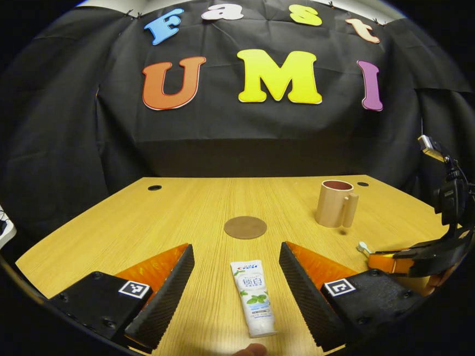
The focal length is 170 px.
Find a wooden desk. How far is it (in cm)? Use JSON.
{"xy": [174, 215], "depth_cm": 39.6}
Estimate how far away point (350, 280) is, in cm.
6.3
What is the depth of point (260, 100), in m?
0.62
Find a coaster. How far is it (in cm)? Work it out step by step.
Position in the image: (245, 227)
Edge pixels: (223, 227), (266, 227)
Size in pixels = 266 - 223 = 43 px
True size ≈ 9.1 cm
Depth = focal length * true size / size in pixels = 170 * 9.1 / 43 = 36.0 cm
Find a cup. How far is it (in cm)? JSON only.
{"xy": [336, 203], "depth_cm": 31.0}
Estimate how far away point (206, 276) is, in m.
0.21
